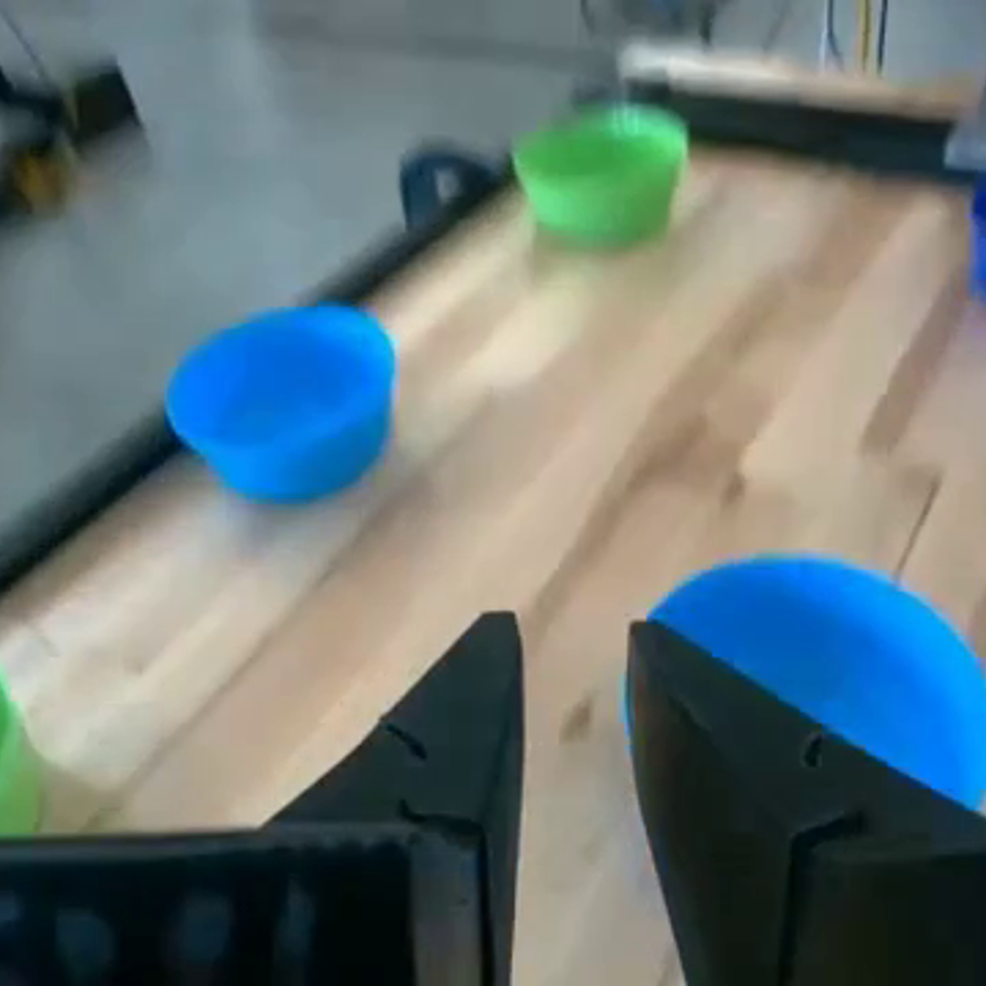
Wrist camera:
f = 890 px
Of the small bowl @ (801,617) and the blue bowl @ (283,387), the fingers are closer to the small bowl.
